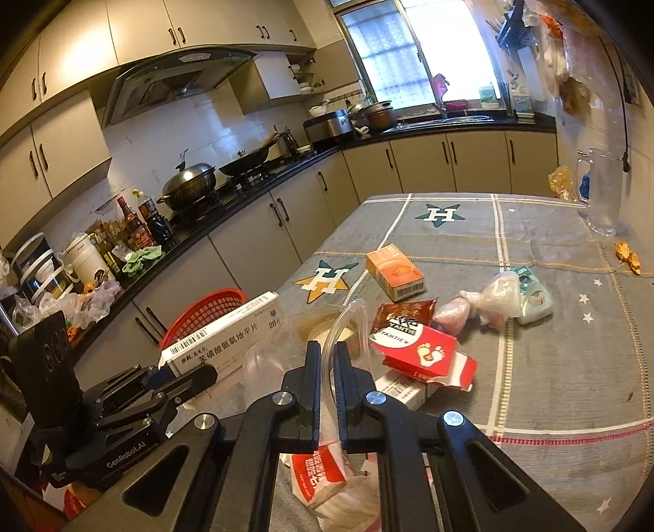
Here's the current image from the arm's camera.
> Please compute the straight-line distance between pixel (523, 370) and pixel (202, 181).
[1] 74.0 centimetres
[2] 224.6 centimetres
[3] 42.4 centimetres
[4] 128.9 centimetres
4
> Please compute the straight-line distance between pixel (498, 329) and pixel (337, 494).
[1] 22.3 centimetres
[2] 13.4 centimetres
1
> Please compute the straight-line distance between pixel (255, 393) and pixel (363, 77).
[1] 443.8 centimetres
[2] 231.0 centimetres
2
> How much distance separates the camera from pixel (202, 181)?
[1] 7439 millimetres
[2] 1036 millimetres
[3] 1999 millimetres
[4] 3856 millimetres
2
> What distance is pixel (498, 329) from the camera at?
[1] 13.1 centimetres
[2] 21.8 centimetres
2
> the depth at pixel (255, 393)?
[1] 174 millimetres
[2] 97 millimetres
1
